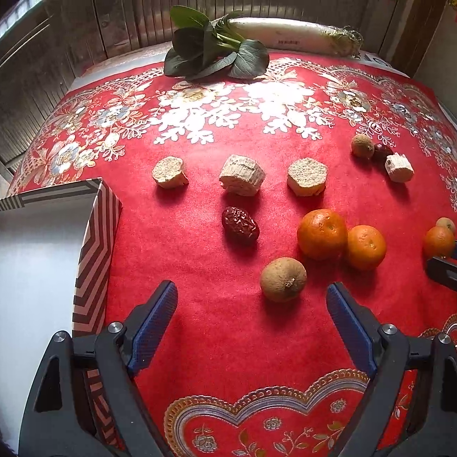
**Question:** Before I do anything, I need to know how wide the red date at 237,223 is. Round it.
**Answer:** 2 cm.

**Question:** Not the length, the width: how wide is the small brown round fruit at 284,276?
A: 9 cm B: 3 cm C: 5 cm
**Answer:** B

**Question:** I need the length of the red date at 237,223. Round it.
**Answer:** 3 cm.

